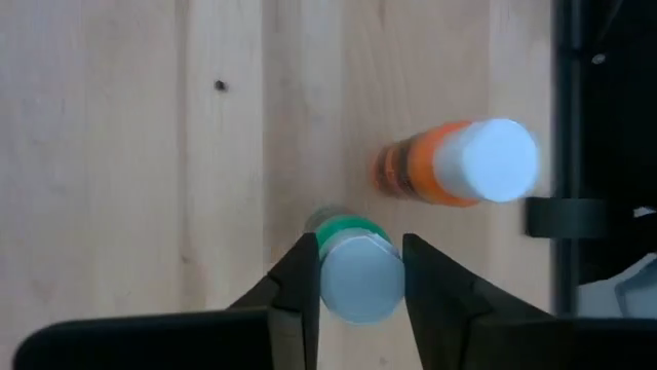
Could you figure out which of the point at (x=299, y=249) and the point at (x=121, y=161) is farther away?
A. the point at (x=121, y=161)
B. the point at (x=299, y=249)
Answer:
A. the point at (x=121, y=161)
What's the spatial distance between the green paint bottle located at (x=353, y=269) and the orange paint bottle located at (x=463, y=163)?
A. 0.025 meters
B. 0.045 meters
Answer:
B. 0.045 meters
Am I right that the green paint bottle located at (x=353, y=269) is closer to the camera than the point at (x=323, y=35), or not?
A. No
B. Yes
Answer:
B. Yes
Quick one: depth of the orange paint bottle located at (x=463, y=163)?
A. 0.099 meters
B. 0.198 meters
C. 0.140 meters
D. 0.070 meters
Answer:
A. 0.099 meters
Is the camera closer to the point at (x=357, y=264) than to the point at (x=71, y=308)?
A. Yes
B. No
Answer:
A. Yes
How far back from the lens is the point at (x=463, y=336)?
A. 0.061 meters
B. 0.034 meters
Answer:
A. 0.061 meters
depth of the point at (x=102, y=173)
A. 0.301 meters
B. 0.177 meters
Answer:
B. 0.177 meters
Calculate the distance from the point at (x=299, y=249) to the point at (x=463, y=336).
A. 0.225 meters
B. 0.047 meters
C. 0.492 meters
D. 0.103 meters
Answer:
B. 0.047 meters
